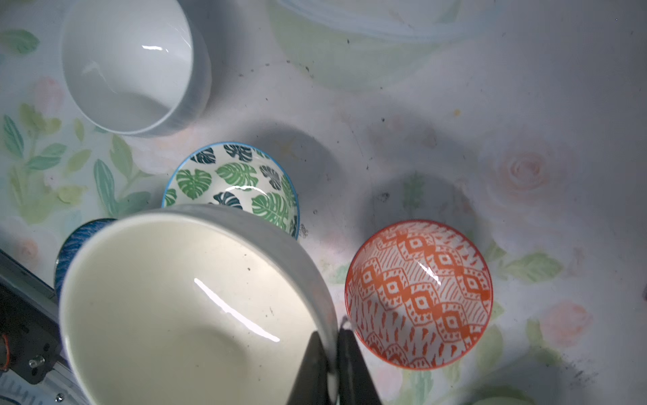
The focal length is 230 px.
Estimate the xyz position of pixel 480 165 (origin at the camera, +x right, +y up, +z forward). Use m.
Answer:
(0.155, 0.041, 0.229)

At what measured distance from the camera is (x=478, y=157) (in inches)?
9.02

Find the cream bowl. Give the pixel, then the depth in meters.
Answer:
(182, 316), 0.122 meters

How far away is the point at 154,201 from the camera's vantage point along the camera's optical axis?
0.260 metres

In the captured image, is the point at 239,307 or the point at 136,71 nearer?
the point at 239,307

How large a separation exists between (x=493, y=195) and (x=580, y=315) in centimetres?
14.5

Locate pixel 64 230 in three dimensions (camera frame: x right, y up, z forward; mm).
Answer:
(-313, -24, 271)

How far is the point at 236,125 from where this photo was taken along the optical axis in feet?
0.808

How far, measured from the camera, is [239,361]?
0.416 feet

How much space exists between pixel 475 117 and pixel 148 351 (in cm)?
30.3

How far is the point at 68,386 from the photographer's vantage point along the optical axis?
280 mm

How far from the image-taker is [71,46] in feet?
0.639

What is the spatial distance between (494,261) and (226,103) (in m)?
0.322

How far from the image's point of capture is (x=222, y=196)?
9.26 inches

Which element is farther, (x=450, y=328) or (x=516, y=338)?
(x=516, y=338)

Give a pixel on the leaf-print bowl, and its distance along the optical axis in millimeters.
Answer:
[231, 179], 229 millimeters

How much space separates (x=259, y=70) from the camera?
0.790 ft

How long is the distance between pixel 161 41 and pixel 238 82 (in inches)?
3.36

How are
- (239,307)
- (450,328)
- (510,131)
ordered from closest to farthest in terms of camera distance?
1. (239,307)
2. (450,328)
3. (510,131)
